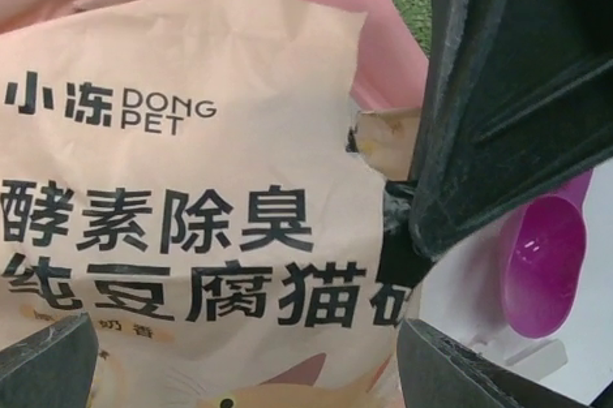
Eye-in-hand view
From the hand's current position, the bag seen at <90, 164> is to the left.
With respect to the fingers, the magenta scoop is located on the right.
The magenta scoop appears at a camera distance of 42 centimetres.
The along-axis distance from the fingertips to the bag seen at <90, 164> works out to 6 centimetres.
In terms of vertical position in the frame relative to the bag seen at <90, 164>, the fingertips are further down.
